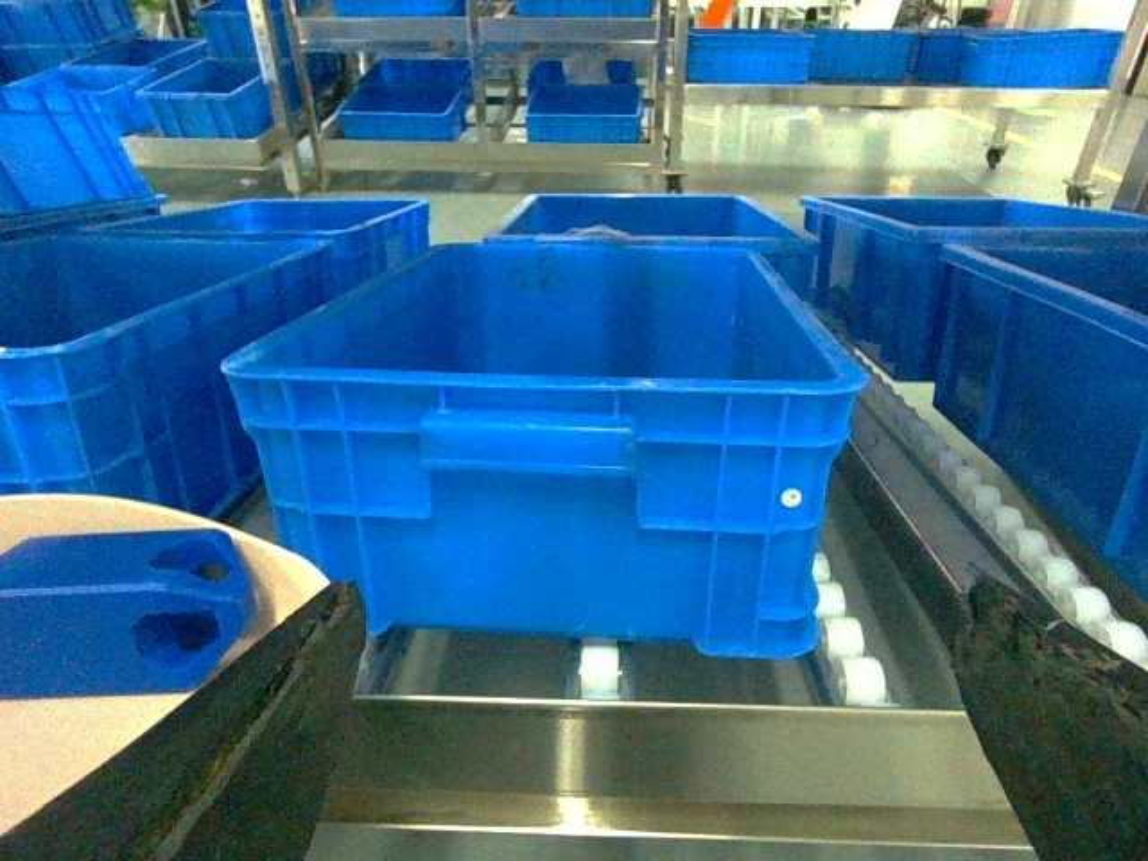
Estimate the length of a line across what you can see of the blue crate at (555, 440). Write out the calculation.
True size ≈ 29.0 cm
Edges: (244, 420), (833, 459)
Size in pixels = √((833 - 244)² + (459 - 420)²) = 590 px
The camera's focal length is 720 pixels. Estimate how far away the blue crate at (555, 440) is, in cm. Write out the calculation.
Depth = focal length × true size / size in pixels = 720 × 29.0 / 590 = 35.4 cm
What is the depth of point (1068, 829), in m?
0.079
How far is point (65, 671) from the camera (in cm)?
24.1
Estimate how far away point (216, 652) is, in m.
0.248
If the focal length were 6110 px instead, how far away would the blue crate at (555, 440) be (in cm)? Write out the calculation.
Depth = focal length × true size / size in pixels = 6110 × 29.0 / 590 = 300.3 cm
